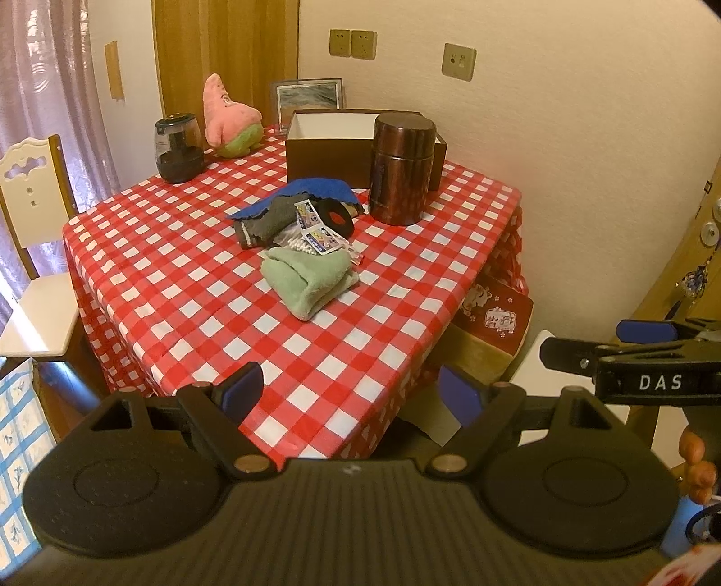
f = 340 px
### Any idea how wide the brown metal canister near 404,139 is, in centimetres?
10.4

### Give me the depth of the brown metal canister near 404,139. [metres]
0.513

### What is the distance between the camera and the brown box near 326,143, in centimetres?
63.8

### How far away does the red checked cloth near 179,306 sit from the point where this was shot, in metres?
0.454

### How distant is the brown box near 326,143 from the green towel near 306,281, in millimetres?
348

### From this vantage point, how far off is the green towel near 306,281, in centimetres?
43.6

